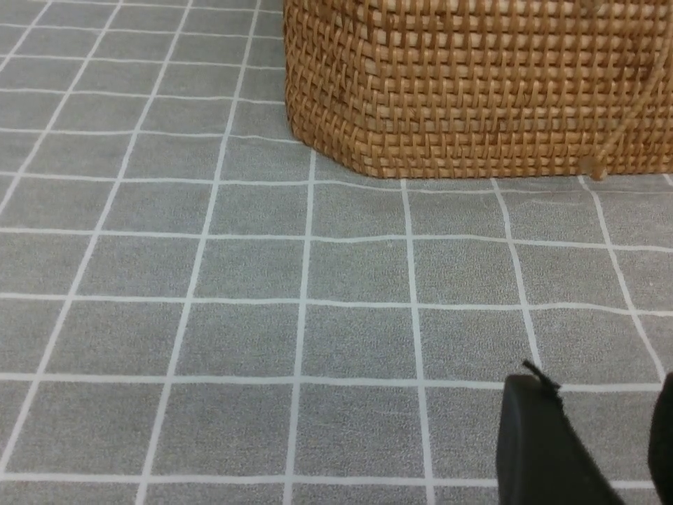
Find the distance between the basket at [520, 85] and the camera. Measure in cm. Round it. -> roughly 28cm
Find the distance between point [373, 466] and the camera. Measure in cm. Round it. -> roughly 21cm
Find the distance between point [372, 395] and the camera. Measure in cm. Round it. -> roughly 23cm
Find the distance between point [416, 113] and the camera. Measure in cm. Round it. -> roughly 29cm
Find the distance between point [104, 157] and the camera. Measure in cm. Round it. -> roughly 32cm
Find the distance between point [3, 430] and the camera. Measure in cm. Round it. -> roughly 21cm
